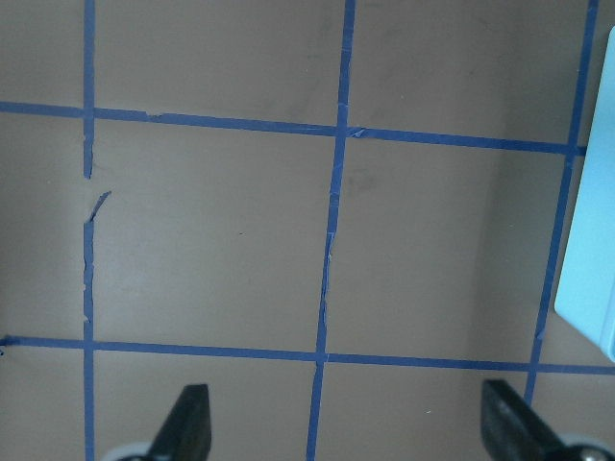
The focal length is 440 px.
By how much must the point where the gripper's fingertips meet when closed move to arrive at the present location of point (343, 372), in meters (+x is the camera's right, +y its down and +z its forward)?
(0.022, 0.100, 0.330)

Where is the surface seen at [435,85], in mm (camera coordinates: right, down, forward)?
(121, -141, 440)

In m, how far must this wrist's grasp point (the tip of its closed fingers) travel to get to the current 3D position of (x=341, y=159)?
0.32

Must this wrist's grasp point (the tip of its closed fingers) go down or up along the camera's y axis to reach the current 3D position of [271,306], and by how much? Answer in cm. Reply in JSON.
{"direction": "down", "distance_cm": 2.5}

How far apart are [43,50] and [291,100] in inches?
9.42

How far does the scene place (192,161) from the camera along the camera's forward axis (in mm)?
444

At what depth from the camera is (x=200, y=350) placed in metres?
0.48

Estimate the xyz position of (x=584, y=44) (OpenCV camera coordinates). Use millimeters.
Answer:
(270, -182, 439)

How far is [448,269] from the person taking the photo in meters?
0.47

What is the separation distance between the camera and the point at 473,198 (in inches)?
18.18

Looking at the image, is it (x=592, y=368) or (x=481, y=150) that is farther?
(x=592, y=368)

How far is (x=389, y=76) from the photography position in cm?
43.7

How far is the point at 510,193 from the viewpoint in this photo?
0.46m

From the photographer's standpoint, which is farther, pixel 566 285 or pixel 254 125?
pixel 566 285

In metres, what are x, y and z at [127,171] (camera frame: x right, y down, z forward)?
(-0.185, -0.056, 0.443)

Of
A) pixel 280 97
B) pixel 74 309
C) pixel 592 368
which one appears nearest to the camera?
pixel 280 97

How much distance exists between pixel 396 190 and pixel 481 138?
101 mm

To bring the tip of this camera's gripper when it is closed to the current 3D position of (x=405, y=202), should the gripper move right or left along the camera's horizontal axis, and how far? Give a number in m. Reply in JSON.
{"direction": "right", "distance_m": 0.085}

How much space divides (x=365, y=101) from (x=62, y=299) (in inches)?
14.65

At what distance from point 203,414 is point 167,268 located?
13.66 inches

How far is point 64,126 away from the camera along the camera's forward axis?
0.43 metres

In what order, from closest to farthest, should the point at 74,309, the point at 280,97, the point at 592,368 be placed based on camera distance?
the point at 280,97 → the point at 74,309 → the point at 592,368

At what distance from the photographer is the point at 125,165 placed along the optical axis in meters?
0.44

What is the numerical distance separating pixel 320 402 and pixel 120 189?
312mm

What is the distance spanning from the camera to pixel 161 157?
44.2 cm

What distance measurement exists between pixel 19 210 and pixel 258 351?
28.3cm
